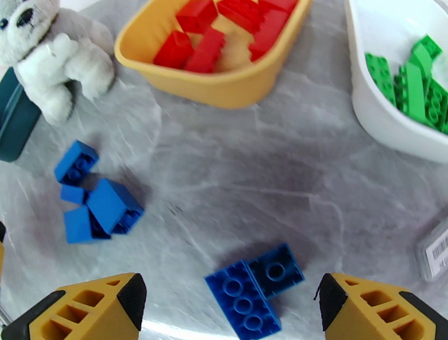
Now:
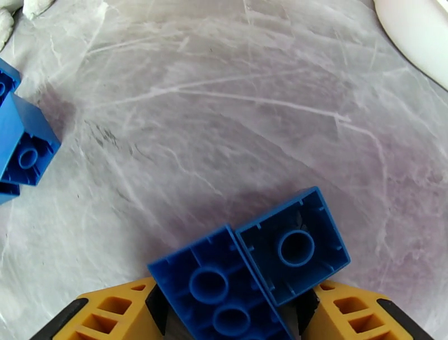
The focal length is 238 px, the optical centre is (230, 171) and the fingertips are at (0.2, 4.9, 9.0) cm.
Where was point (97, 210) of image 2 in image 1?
[172, 250]
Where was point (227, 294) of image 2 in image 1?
[242, 292]
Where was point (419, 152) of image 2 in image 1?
[374, 211]
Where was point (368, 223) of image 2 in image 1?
[329, 259]
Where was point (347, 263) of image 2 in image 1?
[302, 280]
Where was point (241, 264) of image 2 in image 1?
[249, 277]
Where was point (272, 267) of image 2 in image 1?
[264, 281]
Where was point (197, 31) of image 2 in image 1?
[227, 142]
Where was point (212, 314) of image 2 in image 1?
[233, 302]
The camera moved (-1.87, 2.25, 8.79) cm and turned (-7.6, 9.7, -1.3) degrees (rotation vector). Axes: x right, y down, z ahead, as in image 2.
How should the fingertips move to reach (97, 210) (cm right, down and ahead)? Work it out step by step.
In image 1: (172, 250)
Lens distortion: too large to triangulate
Estimated depth ~ 9.8 cm
Right of the camera ~ -6.3 cm
Down from the camera ~ 1.8 cm
From the fingertips = (right, down, depth) - fingertips = (-6.3, 1.8, 9.8) - (0.2, 4.9, 9.0) = (-6.5, -3.1, 0.8) cm
Between the fingers? no
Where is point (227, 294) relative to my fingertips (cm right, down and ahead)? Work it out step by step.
In image 1: (242, 292)
Lens distortion: too large to triangulate
Estimated depth ~ 7.3 cm
Right of the camera ~ -0.1 cm
Down from the camera ~ 4.2 cm
From the fingertips = (right, down, depth) - fingertips = (-0.1, 4.2, 7.3) - (0.2, 4.9, 9.0) = (-0.3, -0.7, -1.7) cm
Between the fingers? maybe
